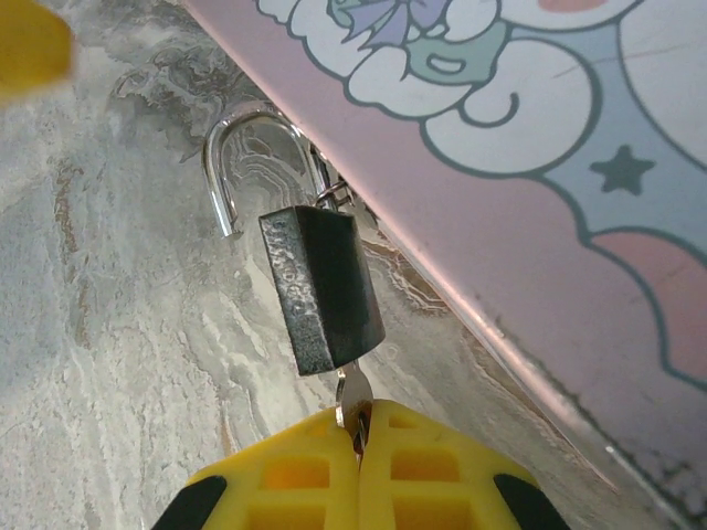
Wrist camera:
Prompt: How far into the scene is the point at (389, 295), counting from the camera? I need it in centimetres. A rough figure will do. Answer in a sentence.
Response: The camera is 13 cm from the point at (389, 295).

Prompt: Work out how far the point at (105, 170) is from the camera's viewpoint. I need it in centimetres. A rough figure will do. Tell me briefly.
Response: 22 cm.

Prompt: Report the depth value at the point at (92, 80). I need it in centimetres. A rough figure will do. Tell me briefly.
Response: About 26 cm from the camera.

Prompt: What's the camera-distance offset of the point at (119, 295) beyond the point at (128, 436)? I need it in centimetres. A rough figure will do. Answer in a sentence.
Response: It's 3 cm farther away.

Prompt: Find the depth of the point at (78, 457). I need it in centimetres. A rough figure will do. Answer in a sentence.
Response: That's 16 cm.

